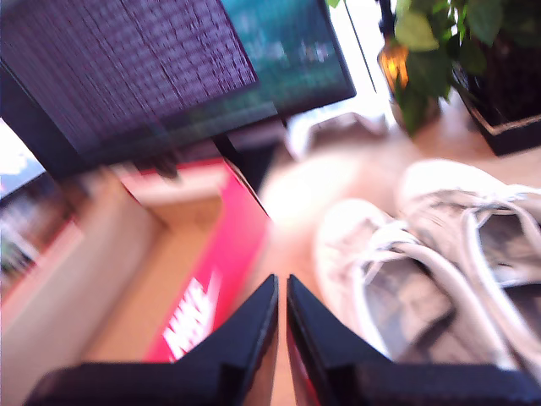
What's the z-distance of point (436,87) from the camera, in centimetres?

39.9

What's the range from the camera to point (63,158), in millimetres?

648

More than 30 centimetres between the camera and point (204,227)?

yes

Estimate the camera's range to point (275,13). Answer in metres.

0.399

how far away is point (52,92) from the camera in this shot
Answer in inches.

22.0

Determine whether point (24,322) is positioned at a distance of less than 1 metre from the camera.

yes

